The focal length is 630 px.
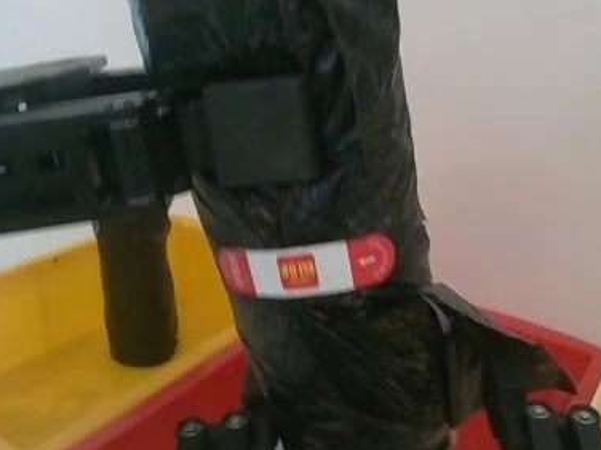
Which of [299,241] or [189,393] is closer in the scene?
[299,241]

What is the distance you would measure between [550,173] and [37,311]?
359 millimetres

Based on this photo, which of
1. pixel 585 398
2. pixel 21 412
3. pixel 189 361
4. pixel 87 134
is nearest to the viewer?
pixel 87 134

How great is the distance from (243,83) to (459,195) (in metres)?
0.354

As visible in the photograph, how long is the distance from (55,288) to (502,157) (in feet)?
1.057

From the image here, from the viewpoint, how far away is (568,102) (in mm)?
384

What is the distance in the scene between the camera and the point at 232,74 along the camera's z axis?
11.5 cm

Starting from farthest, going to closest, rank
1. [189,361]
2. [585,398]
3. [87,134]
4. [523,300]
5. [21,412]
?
[523,300], [21,412], [189,361], [585,398], [87,134]

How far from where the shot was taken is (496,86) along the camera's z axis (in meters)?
0.407

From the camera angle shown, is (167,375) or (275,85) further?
(167,375)

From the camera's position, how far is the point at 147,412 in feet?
0.980

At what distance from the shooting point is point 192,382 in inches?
12.56

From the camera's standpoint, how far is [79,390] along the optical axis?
420 mm

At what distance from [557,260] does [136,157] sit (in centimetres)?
36.8

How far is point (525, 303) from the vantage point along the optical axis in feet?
1.447

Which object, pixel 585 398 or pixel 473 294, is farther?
pixel 473 294

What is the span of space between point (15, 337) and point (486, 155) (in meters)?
0.342

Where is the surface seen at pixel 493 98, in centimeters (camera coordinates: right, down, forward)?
(12.8, -8.5, 41.1)

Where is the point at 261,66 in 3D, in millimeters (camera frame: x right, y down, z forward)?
(-7, -28, 113)

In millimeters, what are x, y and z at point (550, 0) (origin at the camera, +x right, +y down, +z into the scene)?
(152, -137, 372)

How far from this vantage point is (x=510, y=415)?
14.3 cm

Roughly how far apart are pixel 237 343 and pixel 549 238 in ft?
0.727

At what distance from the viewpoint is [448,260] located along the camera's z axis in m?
0.466
